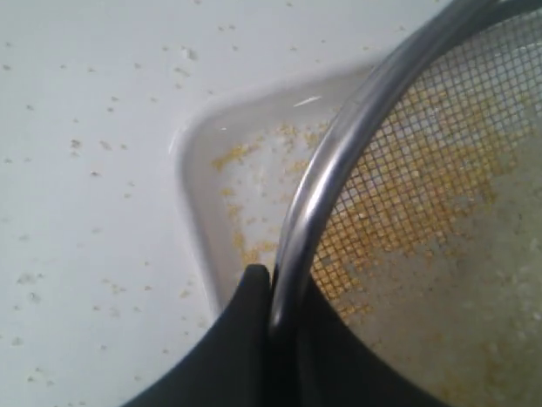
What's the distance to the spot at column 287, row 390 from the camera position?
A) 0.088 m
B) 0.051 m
A) 0.088 m
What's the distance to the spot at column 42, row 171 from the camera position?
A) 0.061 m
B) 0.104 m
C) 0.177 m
C) 0.177 m
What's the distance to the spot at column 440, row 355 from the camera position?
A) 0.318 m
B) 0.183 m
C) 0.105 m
B) 0.183 m
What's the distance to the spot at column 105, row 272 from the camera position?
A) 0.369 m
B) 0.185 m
B) 0.185 m
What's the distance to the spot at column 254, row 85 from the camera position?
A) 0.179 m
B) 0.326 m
A) 0.179 m
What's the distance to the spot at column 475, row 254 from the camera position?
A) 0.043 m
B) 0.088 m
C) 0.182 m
C) 0.182 m
